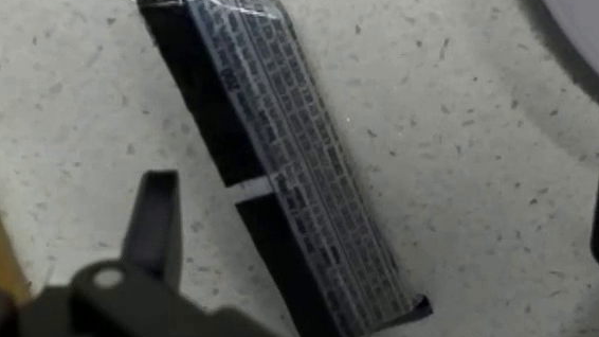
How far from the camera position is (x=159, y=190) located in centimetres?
14.5

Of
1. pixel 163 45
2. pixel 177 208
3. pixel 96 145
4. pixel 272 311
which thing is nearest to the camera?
pixel 177 208

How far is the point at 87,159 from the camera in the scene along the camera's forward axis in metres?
0.240

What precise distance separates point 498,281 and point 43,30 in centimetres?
16.8

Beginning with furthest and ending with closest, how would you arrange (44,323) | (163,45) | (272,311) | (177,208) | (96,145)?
(272,311)
(96,145)
(163,45)
(177,208)
(44,323)

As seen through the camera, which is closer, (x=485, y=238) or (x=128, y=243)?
(x=128, y=243)

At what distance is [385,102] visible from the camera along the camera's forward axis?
0.236 metres

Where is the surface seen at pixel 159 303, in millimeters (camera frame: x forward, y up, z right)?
(110, -19, -20)

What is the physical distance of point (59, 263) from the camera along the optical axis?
257mm

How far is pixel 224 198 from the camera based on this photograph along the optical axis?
24.9 cm

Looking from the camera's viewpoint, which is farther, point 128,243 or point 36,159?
point 36,159

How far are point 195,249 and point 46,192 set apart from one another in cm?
5.2

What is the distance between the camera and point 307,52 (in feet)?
0.748

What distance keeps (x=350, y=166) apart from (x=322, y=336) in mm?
61

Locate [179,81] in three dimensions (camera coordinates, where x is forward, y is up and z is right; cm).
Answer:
(21.4, 2.4, -3.4)

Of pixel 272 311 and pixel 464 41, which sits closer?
pixel 464 41

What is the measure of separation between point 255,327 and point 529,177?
0.171 m

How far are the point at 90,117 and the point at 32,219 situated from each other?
43mm

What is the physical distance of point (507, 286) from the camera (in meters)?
0.268

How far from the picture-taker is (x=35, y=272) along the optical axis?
0.847ft

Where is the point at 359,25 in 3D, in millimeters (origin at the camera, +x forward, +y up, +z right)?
(225, 41, 17)

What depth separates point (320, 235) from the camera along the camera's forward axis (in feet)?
0.776

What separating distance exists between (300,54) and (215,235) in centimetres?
7.3
